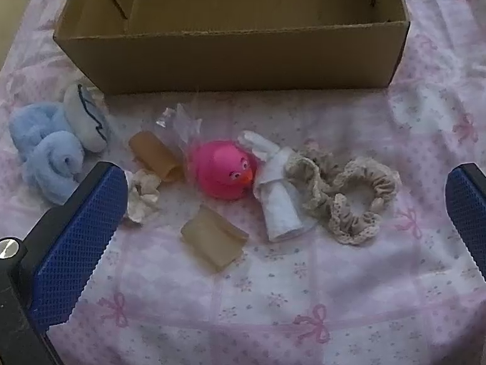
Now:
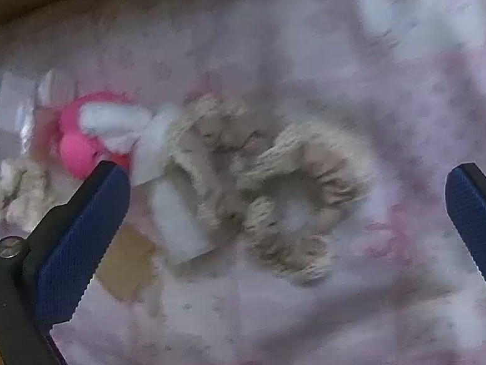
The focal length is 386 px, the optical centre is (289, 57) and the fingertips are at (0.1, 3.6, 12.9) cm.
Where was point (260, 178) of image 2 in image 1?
[344, 178]
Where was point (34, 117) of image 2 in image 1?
[190, 141]
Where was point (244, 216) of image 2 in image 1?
[329, 204]
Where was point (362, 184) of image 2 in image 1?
[396, 183]
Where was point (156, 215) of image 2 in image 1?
[271, 203]
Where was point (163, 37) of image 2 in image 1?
[283, 120]
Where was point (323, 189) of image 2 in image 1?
[374, 188]
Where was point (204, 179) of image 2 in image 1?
[306, 184]
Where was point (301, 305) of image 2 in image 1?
[359, 258]
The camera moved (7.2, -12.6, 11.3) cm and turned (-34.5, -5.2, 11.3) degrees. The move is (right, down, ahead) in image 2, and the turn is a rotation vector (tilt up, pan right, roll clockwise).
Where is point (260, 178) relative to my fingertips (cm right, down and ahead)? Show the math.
Same point in image 1: (344, 178)
Lens distortion: small
Corrected for the turn = (344, 178) rotated by (34.5, 5.2, -11.3) degrees = (381, -78)
Disparity in y = -78 − 178 = -256 px
Pixels from centre = -78 − 57 = -135 px
Depth = (focal length × move down − pixels from centre × move ahead) ÷ disparity = (386 × (-12.6) − (-135) × 11.3) ÷ (-256) = (-4863.6 − (-1525.5)) ÷ (-256) = -3338.1 ÷ (-256) = 13.0 cm
Right of the camera = (x − centre x) × depth ÷ focal length = (260 − 289) × 13.0 ÷ 386 = -1.0 cm
Down from the camera = (y − centre y) × depth ÷ focal length = (178 − 57) × 13.0 ÷ 386 = 4.1 cm
From the fingertips = (right, down, depth) − fingertips = (-1.0, 4.1, 13.0) − (0.1, 3.6, 12.9) = (-1.1, 0.5, 0.1) cm
Would closing now pinch that exact spot? yes
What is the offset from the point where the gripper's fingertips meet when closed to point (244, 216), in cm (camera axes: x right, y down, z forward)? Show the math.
Same point in image 1: (329, 204)
Lens distortion: significant, but it mostly cancels in the depth
Corrected for the turn = (329, 204) rotated by (34.5, 5.2, -11.3) degrees = (368, -49)
Disparity in y = -49 − 216 = -265 px
Pixels from centre = -49 − 57 = -106 px
Depth = (focal length × move down − pixels from centre × move ahead) ÷ disparity = (386 × (-12.6) − (-106) × 11.3) ÷ (-265) = (-4863.6 − (-1197.8)) ÷ (-265) = -3665.8 ÷ (-265) = 13.8 cm
Right of the camera ≈ -1.7 cm
Down from the camera ≈ 6.1 cm
From the fingertips = (right, down, depth) − fingertips = (-1.7, 6.1, 13.8) − (0.1, 3.6, 12.9) = (-1.8, 2.5, 0.9) cm
Would closing now pinch that exact spot? no
